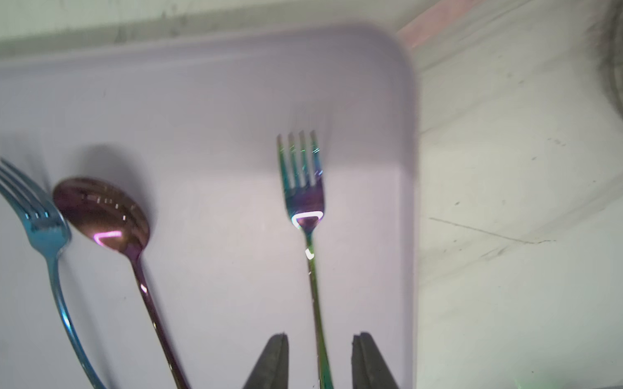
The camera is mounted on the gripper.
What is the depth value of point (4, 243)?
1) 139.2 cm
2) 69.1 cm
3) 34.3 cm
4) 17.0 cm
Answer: 4) 17.0 cm
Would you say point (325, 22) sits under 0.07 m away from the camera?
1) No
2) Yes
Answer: 1) No
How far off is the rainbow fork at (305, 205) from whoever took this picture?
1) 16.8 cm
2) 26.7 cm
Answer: 1) 16.8 cm
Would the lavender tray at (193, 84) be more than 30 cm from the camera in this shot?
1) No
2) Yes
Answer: 1) No
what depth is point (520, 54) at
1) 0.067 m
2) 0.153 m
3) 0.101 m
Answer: 2) 0.153 m
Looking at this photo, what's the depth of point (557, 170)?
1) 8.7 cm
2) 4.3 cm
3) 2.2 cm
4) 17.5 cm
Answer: 4) 17.5 cm
